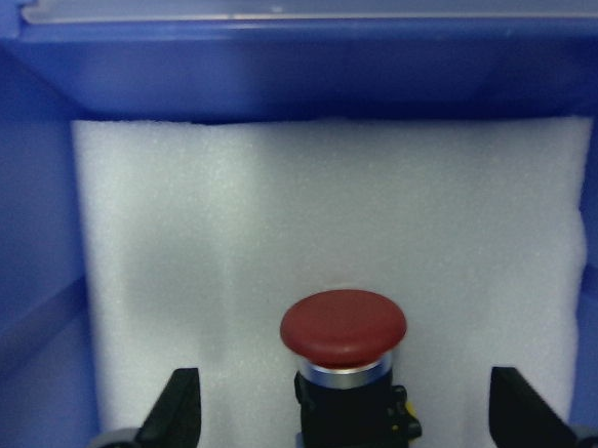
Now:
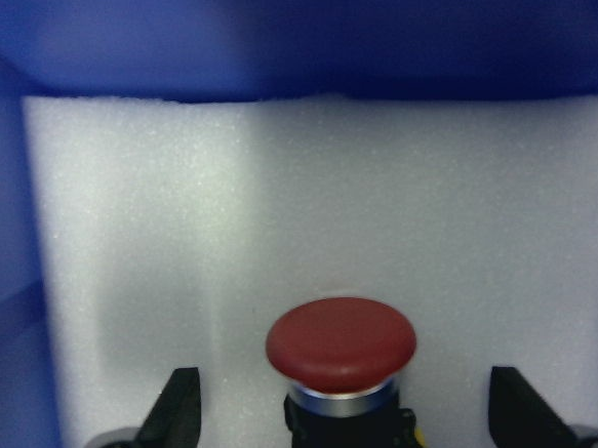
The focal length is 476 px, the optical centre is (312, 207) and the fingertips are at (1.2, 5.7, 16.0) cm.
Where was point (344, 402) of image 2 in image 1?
[346, 376]
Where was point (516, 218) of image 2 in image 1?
[492, 221]
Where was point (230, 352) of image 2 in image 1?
[246, 337]
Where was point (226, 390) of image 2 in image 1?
[242, 370]
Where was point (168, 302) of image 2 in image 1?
[194, 295]
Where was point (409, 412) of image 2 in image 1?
[401, 388]
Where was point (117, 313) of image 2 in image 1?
[149, 304]
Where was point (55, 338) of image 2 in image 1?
[96, 327]
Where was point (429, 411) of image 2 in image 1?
[418, 388]
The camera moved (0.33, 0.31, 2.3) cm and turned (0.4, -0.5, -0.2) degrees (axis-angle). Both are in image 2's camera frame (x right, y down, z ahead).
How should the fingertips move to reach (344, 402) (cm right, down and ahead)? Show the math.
Match in image 1: (346, 376)
Lens distortion: small
Corrected for the turn = (346, 376) rotated by (-0.4, 0.5, 0.2) degrees = (350, 380)
Shift in y = 380 - 402 = -22 px
Pixels from centre = 380 - 207 = 173 px
Depth = (focal length * move down - pixels from centre * move ahead) / shift = (476 * 0.31 - 173 * 2.3) / (-22) = (147.56 - 397.9) / (-22) = -250.34 / (-22) = 11.4 cm
Right of the camera = (x - centre x) * depth / focal length = (344 - 312) * 11.4 / 476 = 0.8 cm
Down from the camera = (y - centre y) * depth / focal length = (402 - 207) * 11.4 / 476 = 4.7 cm
From the fingertips = (right, down, depth) - fingertips = (0.8, 4.7, 11.4) - (1.2, 5.7, 16.0) = (-0.4, -1.0, -4.6) cm
Between the fingers? maybe
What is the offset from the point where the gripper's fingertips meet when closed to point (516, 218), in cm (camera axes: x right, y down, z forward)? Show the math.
Match in image 1: (492, 221)
Lens distortion: small
Corrected for the turn = (492, 221) rotated by (-0.4, 0.5, 0.2) degrees = (497, 225)
Shift in x = 497 - 516 = -19 px
Pixels from centre = 497 - 312 = 185 px
Depth = (focal length * move right - pixels from centre * move ahead) / shift = (476 * 0.33 - 185 * 2.3) / (-19) = (157.08 - 425.5) / (-19) = -268.42 / (-19) = 14.1 cm
Right of the camera = (x - centre x) * depth / focal length = (516 - 312) * 14.1 / 476 = 6.0 cm
Down from the camera = (y - centre y) * depth / focal length = (218 - 207) * 14.1 / 476 = 0.3 cm
From the fingertips = (right, down, depth) - fingertips = (6.0, 0.3, 14.1) - (1.2, 5.7, 16.0) = (4.8, -5.4, -1.9) cm
Between the fingers? no
